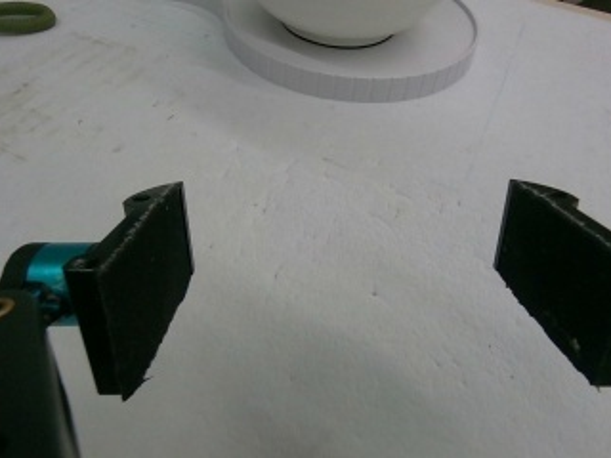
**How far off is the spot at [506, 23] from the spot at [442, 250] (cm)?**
23.8 cm

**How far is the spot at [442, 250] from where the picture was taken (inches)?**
6.6 in

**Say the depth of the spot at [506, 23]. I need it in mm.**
310 mm

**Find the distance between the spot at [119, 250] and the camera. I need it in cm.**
7.5 cm

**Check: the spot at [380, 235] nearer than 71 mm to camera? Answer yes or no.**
no

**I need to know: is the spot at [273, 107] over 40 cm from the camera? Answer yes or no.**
no

